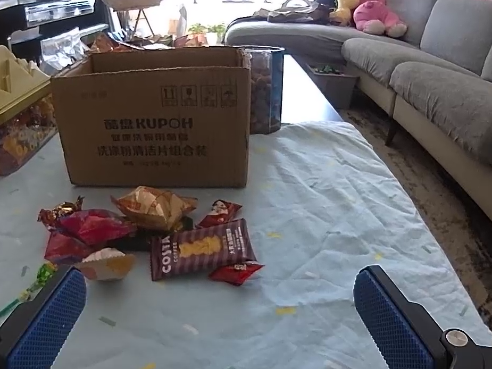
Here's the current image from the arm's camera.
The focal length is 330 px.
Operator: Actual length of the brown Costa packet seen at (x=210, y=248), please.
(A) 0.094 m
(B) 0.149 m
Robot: A
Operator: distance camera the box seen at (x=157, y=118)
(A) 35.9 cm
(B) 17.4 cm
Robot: A
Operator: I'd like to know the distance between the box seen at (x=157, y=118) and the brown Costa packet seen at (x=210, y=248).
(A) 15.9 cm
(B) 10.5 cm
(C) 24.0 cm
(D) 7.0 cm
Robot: A
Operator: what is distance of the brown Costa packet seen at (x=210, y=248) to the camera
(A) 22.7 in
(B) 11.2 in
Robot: B
